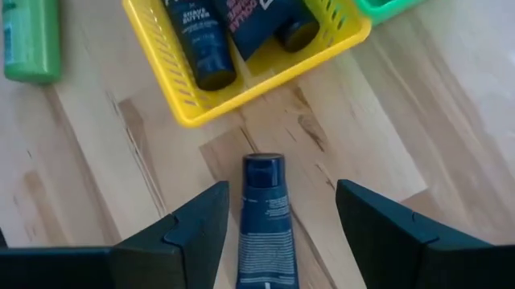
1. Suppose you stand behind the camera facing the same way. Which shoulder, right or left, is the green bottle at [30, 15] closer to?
Left.
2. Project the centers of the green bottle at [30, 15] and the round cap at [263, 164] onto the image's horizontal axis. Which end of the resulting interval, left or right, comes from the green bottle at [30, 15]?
Left.
